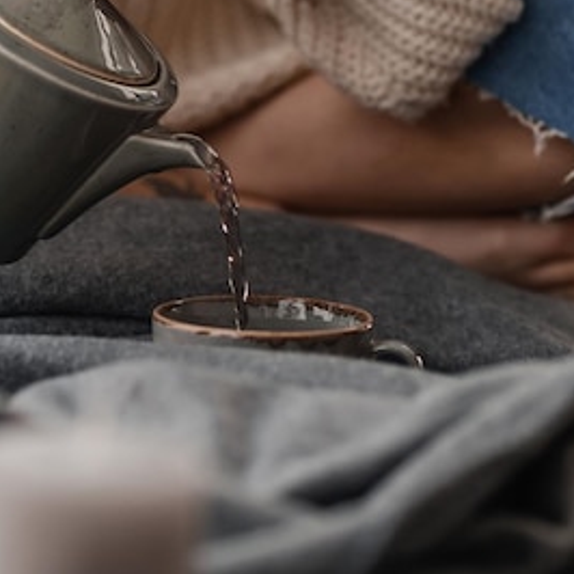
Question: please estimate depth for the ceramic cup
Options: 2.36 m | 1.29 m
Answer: 1.29 m

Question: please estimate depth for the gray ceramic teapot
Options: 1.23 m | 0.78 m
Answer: 1.23 m

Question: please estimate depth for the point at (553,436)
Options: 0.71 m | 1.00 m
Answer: 1.00 m

